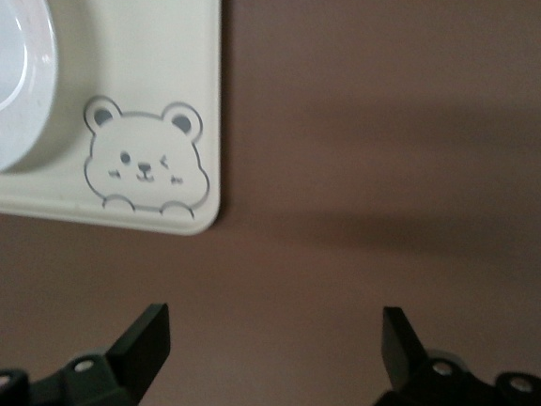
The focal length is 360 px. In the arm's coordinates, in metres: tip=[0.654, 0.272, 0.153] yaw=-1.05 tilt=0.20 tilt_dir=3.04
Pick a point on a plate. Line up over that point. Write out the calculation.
Plate: at (28, 42)
Going straight down, the gripper lands at: (309, 203)
Gap right in the image ≈ -0.225 m
Gap up in the image ≈ 0.132 m
Image right, in the arm's axes = (cos(yaw), sin(yaw)) = (cos(-1.05), sin(-1.05)) = (0.498, -0.867)
Image up, in the arm's axes = (-sin(yaw), cos(yaw)) = (0.867, 0.498)
Move = gap right · image right + gap up · image up = -0.225 · (0.498, -0.867) + 0.132 · (0.867, 0.498) = (0.002, 0.261) m
Target = tip + move = (0.654, 0.272) + (0.002, 0.261) = (0.656, 0.533) m
Distance to move = √(0.002² + 0.261²) = 0.261 m
Lined up to begin with (within 0.02 m)? 0.261 ≥ 0.02, so no
